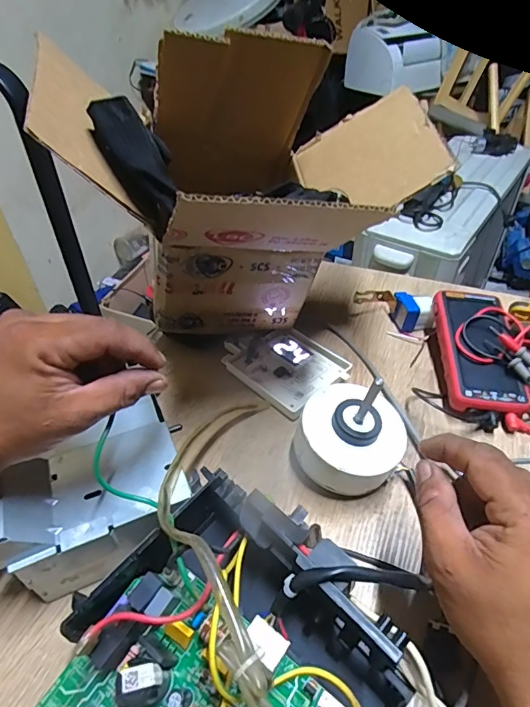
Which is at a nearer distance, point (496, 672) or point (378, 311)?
point (496, 672)

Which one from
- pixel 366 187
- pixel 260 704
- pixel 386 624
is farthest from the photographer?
pixel 366 187

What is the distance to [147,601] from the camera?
0.27m

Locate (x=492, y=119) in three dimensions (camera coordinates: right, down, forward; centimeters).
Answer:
(77.3, -79.5, 153.3)

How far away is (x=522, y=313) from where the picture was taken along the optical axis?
52.2 cm

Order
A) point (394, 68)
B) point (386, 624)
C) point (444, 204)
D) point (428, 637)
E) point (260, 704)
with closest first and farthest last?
point (260, 704)
point (386, 624)
point (428, 637)
point (444, 204)
point (394, 68)

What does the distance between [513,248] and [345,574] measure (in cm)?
171.8

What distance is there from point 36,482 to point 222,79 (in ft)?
1.19

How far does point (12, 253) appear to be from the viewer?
1.39 metres

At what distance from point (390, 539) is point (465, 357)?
0.20 meters

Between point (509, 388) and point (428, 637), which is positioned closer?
point (428, 637)

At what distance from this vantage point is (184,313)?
46.8 cm

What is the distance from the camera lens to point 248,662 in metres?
0.21

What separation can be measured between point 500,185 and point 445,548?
4.008 ft

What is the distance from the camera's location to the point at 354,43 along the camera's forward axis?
168.7 centimetres

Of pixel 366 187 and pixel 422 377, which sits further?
pixel 422 377

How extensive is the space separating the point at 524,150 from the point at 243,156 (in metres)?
1.23

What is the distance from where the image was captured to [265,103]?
1.408ft

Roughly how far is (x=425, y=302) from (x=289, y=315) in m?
0.16

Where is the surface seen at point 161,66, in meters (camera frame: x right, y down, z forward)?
(-0.085, -0.237, 0.372)

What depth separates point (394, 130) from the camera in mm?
422

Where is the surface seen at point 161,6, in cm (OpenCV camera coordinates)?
(-40.2, -133.8, 174.4)

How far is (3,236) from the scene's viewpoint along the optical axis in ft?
4.32
